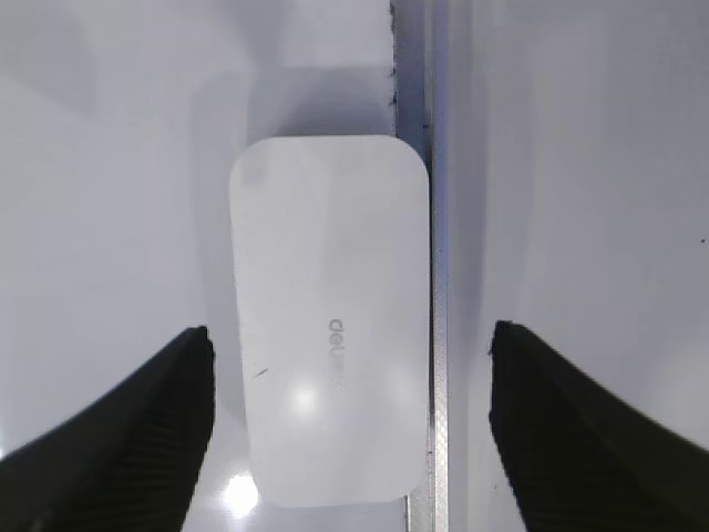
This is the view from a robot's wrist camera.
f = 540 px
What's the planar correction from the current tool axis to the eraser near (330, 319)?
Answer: Left: 0.6 centimeters, down: 2.1 centimeters.
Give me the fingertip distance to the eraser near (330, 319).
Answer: 5.5 centimeters.
